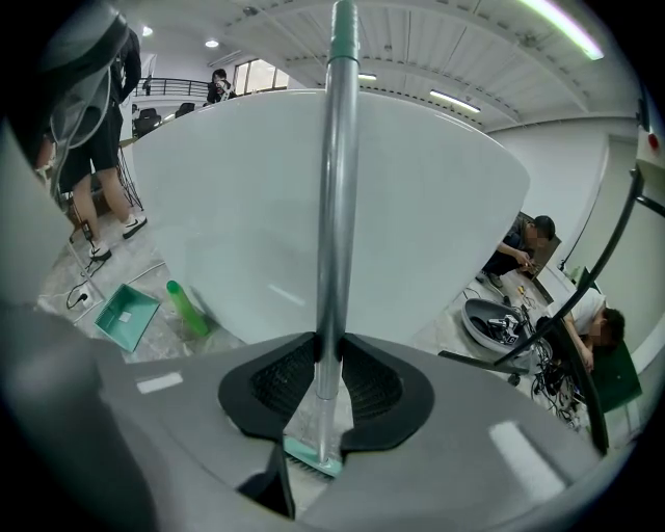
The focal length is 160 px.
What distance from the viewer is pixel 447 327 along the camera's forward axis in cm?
59.9

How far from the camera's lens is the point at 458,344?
0.53 m

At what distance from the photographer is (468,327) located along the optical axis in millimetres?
552

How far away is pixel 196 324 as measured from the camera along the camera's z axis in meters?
0.38

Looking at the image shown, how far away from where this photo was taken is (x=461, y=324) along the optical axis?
62.0 centimetres

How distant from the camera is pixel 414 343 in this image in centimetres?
52.7

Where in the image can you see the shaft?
[335, 207]

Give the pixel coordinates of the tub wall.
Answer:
(416, 207)

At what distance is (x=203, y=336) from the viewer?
405mm

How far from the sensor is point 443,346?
523 mm
